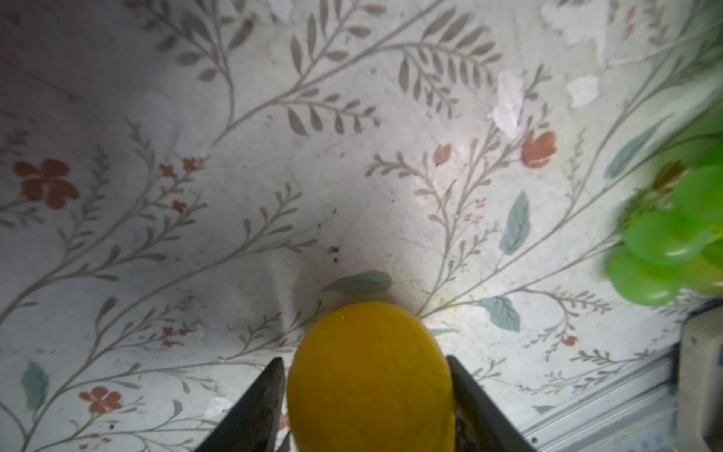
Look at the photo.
The nearer to the camera, of point (398, 266) and the yellow fruit at (369, 391), is the yellow fruit at (369, 391).
From the viewpoint of this photo, point (630, 342) is 13.5 centimeters away.
The distance between the camera and point (441, 289) comes out to 10.2 centimeters.
Point (218, 279) appears at a camera distance of 8.8 centimeters.
For point (559, 311) versus point (68, 85), the deeper object is point (559, 311).
By my estimate, point (442, 262) is 9.7 centimeters from the camera.
